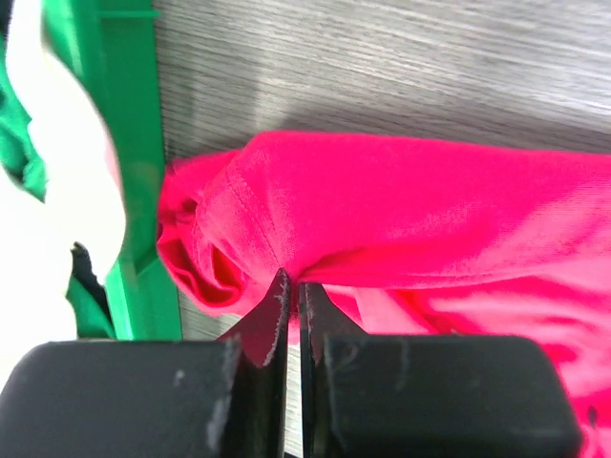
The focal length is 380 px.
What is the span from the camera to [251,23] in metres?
0.162

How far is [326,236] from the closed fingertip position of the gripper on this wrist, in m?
0.021

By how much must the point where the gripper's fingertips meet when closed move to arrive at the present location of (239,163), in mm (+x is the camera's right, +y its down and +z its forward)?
(-26, -47, 12)

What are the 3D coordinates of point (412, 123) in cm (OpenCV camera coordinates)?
(4.6, -4.7, 16.2)

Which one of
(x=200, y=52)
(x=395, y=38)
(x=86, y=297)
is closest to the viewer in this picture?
(x=395, y=38)

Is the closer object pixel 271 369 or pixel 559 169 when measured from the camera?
pixel 271 369

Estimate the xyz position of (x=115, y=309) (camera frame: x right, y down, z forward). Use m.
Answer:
(-0.097, 0.040, 0.189)

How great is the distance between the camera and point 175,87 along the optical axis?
189 millimetres

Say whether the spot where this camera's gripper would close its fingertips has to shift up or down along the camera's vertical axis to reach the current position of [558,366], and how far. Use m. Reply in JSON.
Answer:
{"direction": "down", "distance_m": 0.049}

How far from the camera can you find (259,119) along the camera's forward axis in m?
0.184

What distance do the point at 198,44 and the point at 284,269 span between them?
0.114m

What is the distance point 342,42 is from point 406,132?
0.152 feet

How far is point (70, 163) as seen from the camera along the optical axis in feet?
0.460

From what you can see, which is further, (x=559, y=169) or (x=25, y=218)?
(x=25, y=218)

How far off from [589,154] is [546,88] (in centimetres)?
3.1

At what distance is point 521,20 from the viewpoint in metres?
0.133

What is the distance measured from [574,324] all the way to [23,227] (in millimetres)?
266

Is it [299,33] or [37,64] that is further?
[299,33]

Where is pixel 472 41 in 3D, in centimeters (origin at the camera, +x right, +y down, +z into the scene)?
(6.3, -7.2, 14.1)

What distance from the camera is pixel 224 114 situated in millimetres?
188

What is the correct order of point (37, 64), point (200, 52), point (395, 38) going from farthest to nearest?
point (200, 52) → point (395, 38) → point (37, 64)

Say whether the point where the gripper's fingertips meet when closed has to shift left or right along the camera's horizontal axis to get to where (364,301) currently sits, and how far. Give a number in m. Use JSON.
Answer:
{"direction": "right", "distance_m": 0.033}

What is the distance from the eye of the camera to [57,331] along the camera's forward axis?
0.202 metres

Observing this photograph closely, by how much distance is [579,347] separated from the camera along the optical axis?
0.587 feet

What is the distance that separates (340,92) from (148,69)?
9.2cm

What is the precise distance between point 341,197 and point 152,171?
0.107m

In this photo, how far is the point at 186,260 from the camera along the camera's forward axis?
0.693 feet
